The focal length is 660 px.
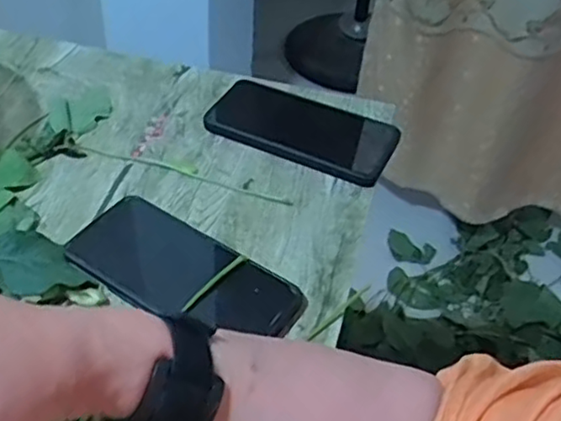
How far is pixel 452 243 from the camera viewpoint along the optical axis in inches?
59.32

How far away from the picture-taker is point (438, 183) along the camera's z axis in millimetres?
1459

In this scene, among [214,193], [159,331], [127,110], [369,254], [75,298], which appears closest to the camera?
[159,331]

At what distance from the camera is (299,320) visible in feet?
1.486

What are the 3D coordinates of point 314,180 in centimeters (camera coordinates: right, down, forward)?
(2.8, -2.5, 56.0)

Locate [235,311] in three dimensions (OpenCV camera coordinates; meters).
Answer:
(-0.030, 0.068, 0.445)

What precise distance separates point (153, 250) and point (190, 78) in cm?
24.0

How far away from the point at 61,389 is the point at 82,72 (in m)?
0.455

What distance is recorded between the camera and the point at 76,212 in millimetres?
518

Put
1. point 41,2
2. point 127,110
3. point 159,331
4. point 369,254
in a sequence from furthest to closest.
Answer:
point 369,254
point 41,2
point 127,110
point 159,331

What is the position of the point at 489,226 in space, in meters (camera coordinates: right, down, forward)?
(0.469, 0.037, 1.513)

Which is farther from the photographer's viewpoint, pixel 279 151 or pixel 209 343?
pixel 279 151

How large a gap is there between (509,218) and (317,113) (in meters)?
1.049

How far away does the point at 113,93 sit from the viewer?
628 millimetres

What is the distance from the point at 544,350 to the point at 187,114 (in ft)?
2.986

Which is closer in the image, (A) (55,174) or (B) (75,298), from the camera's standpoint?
(B) (75,298)

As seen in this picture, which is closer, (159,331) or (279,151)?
(159,331)

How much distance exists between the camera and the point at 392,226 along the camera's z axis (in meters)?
1.553

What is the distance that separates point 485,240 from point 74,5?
100.5 cm

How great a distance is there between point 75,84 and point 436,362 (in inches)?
35.97

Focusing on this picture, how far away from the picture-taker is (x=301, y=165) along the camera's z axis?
56.6 centimetres

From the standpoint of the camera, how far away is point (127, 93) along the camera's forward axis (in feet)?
2.061

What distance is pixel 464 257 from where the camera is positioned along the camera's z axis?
1499 mm
